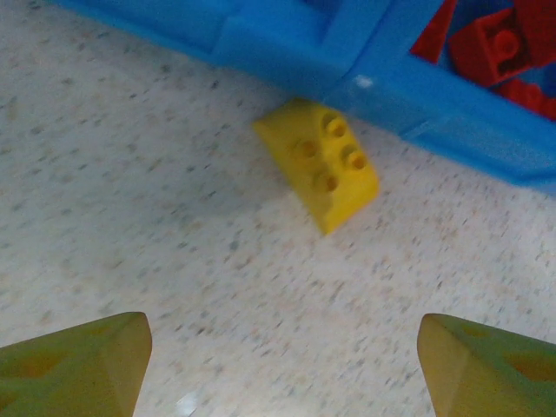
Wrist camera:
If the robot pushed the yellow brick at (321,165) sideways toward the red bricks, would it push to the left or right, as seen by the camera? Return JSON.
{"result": "right"}
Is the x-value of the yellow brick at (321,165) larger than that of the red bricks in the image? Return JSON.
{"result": "no"}
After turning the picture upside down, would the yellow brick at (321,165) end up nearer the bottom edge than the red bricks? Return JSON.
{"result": "no"}
